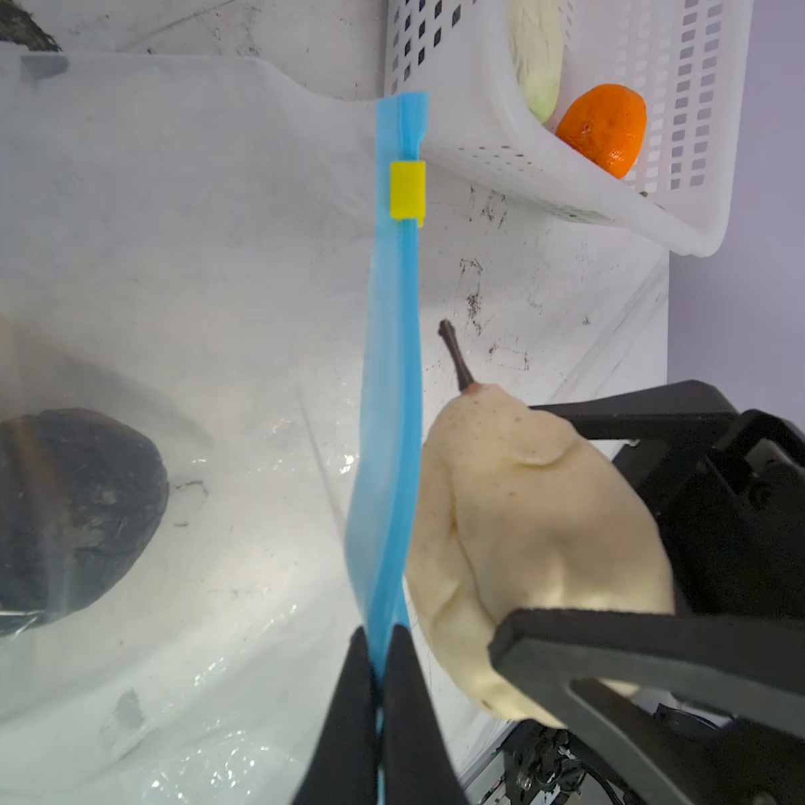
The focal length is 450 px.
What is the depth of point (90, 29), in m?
0.17
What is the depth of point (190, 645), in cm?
20.8
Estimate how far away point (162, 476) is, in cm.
19.3
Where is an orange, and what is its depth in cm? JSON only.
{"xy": [603, 124], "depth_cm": 30.5}
